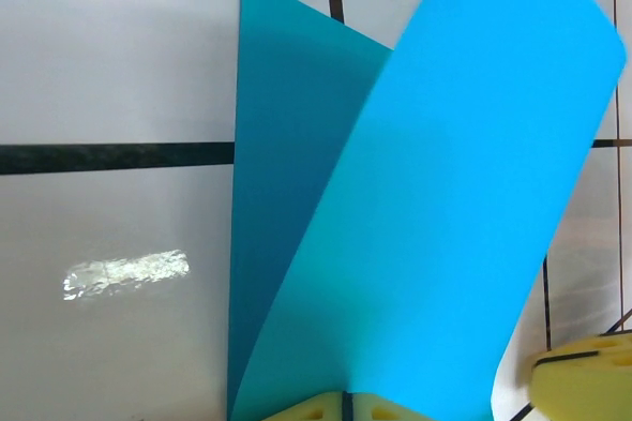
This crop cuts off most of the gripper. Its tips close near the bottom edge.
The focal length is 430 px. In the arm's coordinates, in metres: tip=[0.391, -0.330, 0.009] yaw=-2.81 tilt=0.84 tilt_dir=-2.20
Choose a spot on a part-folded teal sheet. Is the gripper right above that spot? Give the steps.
Part-folded teal sheet: pixel (396, 304)
Going straight down, the gripper lands at: (334, 408)
Offset right in the picture ≈ 0.014 m
Offset up in the picture ≈ 0.024 m
Picture right, in the arm's axes = (cos(yaw), sin(yaw)) = (cos(-2.81), sin(-2.81)) = (-0.946, -0.326)
Picture up, in the arm's axes = (-sin(yaw), cos(yaw)) = (0.326, -0.946)
Move = offset right × picture right + offset up × picture up = 0.014 × (-0.946, -0.326) + 0.024 × (0.326, -0.946) = (-0.005, -0.027) m
Goal = tip + move = (0.391, -0.330) + (-0.005, -0.027) = (0.386, -0.357) m
Distance to move = √((-0.005)² + (-0.027)²) = 0.027 m
Lined up (within 0.02 m)? 0.027 ≥ 0.02, so no
